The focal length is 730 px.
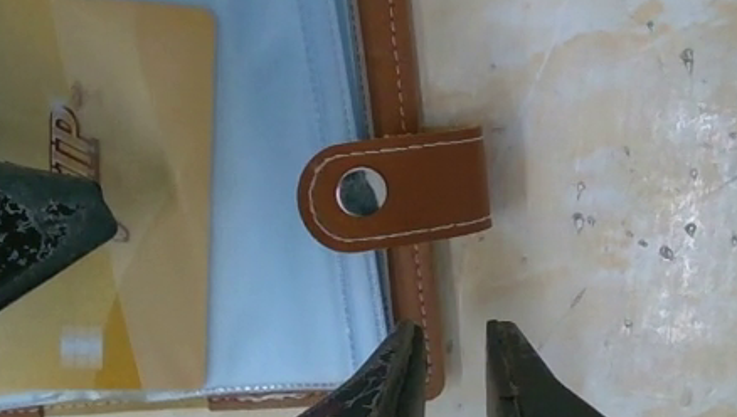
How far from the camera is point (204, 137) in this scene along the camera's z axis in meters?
0.161

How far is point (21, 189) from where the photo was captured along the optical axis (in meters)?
0.136

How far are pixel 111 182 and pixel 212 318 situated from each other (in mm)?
36

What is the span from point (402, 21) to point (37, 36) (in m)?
0.075

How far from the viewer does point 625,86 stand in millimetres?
150

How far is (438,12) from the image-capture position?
0.511 ft

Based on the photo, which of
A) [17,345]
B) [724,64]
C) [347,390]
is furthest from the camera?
[17,345]

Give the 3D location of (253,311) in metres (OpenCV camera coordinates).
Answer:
(-0.025, 0.023, 0.168)

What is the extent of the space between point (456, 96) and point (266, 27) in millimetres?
42

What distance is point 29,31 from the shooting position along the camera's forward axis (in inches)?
6.33

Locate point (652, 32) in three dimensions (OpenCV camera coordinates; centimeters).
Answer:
(6.0, -3.7, 14.7)

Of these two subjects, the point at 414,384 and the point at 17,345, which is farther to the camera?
the point at 17,345

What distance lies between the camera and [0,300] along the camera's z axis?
5.39 inches

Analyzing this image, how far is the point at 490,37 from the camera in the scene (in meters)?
0.154

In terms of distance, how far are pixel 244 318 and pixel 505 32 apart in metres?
0.085

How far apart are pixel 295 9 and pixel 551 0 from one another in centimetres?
5.3

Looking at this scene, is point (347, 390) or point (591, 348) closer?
point (347, 390)

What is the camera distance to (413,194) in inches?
5.52

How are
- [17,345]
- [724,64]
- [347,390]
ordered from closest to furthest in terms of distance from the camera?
[347,390] < [724,64] < [17,345]

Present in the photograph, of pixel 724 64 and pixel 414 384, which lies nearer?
pixel 414 384

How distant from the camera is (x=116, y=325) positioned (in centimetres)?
17.0

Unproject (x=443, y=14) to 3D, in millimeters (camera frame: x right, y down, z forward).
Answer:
(16, -41, 156)

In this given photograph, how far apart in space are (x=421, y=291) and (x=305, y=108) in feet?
0.153
